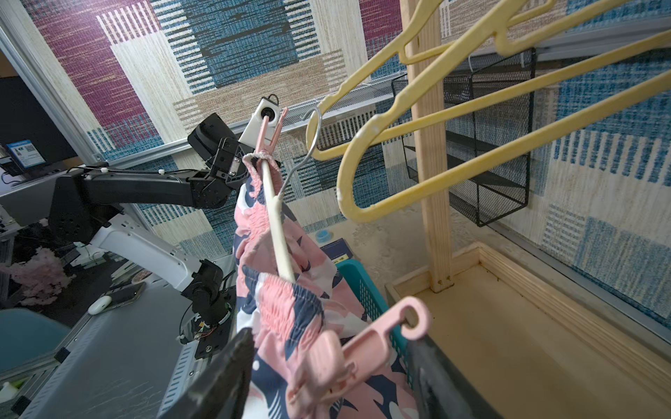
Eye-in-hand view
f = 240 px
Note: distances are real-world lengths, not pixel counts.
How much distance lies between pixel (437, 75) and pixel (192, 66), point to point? Approximately 75.4 cm.
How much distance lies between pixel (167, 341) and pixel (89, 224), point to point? Approximately 34.0 cm.
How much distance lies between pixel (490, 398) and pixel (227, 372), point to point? Approximately 42.9 cm.
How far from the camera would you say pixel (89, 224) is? Approximately 44.9 cm.
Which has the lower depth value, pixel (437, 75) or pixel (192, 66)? Pixel (437, 75).
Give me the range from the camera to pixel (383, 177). Approximately 91.8 cm.
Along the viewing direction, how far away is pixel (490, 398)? Approximately 33.9 cm.
